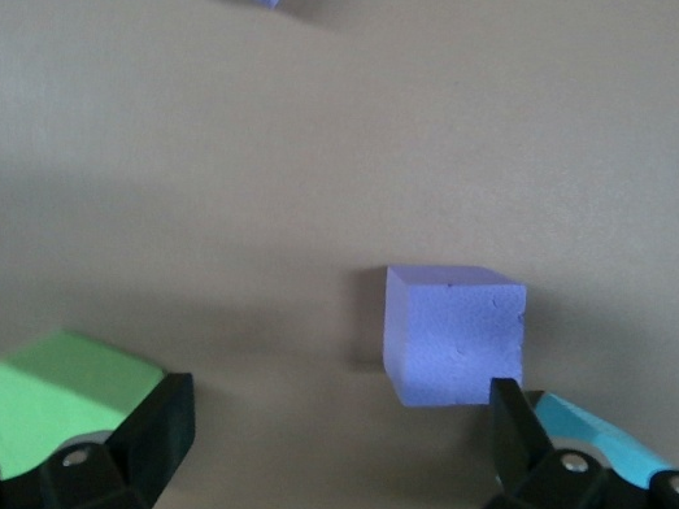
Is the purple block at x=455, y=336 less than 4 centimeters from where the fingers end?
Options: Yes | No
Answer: No
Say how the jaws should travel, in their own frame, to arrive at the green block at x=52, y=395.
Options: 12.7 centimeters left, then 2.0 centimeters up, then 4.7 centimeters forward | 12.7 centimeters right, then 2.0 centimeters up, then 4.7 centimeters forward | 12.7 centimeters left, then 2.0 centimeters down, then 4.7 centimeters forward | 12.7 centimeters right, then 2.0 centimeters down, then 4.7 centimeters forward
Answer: 12.7 centimeters left, then 2.0 centimeters down, then 4.7 centimeters forward
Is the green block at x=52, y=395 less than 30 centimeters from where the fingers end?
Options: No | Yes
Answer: Yes
